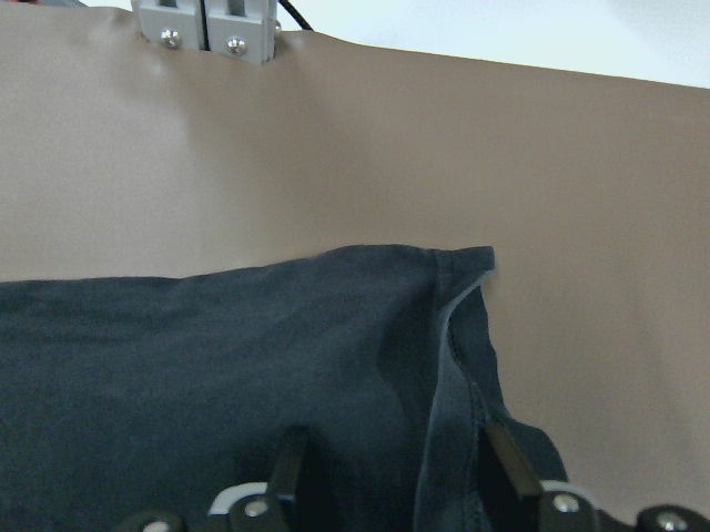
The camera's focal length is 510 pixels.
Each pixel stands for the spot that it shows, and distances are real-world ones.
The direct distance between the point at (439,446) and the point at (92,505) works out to 109 millimetres.
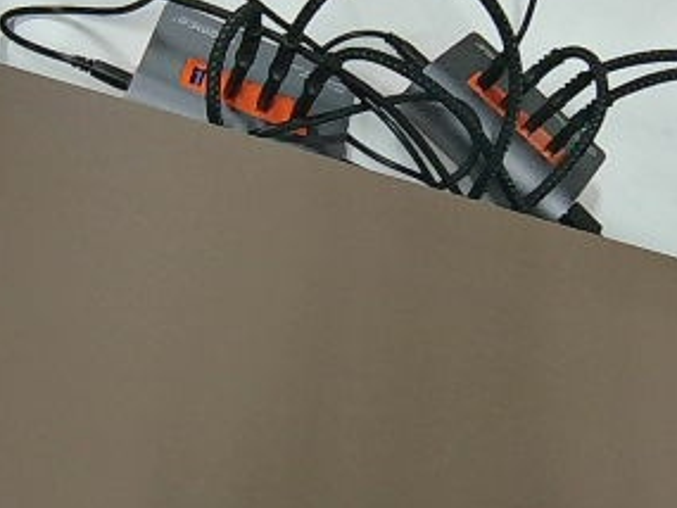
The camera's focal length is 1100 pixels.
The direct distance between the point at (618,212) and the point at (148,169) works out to 275 millimetres.
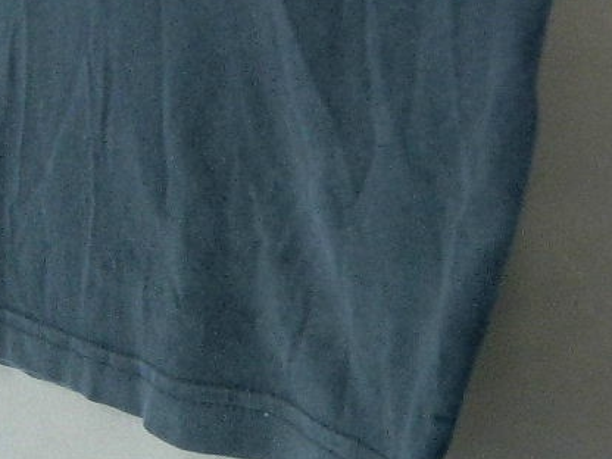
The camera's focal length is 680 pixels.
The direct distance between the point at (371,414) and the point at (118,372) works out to 112 millimetres.
